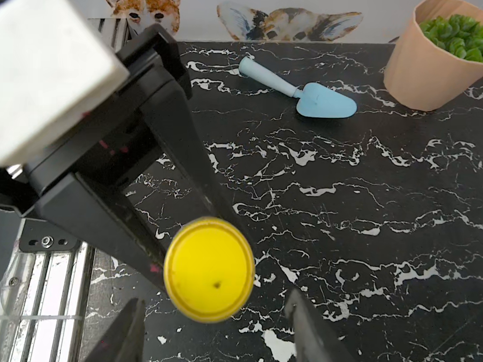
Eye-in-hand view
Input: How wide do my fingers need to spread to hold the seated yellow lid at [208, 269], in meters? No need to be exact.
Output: Around 0.03 meters across.
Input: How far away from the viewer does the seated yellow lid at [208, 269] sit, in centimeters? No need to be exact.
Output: I'd say 11 centimeters.
